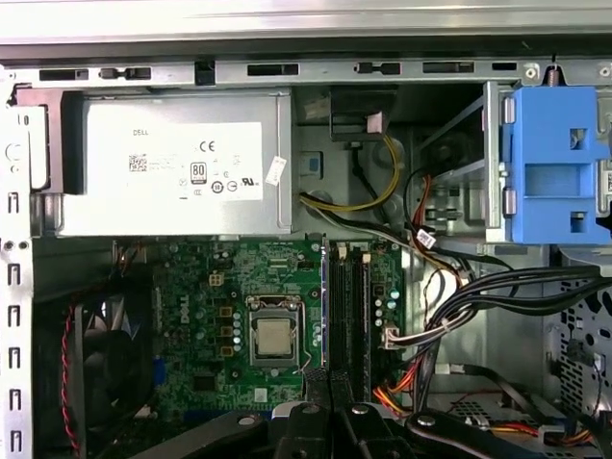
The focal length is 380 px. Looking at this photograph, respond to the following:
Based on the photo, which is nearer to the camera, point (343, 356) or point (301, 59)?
point (301, 59)

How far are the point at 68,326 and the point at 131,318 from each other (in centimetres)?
7.2

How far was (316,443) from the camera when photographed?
90mm

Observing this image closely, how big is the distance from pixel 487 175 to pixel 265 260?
209 mm

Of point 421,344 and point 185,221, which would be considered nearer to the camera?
point 185,221

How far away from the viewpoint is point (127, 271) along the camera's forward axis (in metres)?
0.30

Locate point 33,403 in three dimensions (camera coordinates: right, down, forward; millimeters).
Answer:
(-145, 93, 199)

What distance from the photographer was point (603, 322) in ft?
0.99

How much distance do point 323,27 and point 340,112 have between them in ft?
0.14

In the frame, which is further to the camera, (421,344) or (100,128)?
(421,344)

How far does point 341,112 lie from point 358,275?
0.17 meters

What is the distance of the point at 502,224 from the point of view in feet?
0.67

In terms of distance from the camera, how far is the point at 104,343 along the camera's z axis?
24.5 centimetres

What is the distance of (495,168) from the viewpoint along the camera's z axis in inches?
7.86

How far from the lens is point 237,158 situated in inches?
8.27

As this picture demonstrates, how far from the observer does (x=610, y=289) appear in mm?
294

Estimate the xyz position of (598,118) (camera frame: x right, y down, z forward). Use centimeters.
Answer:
(15.2, -5.7, 19.7)

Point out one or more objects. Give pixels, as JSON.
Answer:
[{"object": "loose cables", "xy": [508, 285]}]
